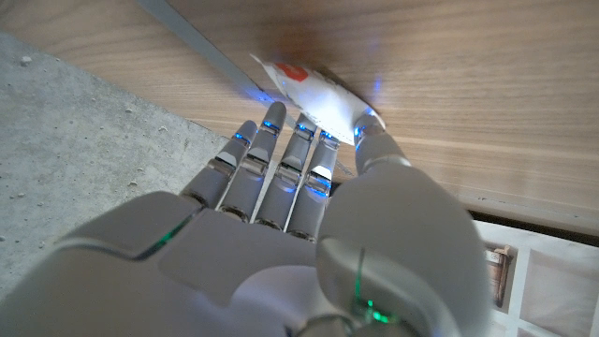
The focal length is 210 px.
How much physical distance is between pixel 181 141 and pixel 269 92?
25.8 centimetres

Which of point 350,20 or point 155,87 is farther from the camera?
point 155,87

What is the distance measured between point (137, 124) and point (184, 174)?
10.6 centimetres

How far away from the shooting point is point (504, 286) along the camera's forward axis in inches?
18.73

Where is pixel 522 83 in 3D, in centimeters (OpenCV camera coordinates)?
(10.3, -3.7, 9.4)

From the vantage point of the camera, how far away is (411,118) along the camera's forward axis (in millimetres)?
150

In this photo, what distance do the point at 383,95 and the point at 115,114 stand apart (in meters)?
0.327

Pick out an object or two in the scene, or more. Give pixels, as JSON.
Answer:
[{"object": "white tube", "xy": [314, 89]}]

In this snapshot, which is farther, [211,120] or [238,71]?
[211,120]

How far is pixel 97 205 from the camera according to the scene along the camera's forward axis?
27.5cm

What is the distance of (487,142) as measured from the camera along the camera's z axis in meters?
0.156

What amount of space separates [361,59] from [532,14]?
0.058 metres

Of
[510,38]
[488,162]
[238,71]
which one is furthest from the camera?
[488,162]

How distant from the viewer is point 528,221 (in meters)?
0.456

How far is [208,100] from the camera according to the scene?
0.751 ft

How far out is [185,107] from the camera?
0.915ft

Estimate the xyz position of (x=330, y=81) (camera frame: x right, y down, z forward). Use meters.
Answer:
(0.020, -0.048, 0.116)

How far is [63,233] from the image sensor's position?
0.251 m
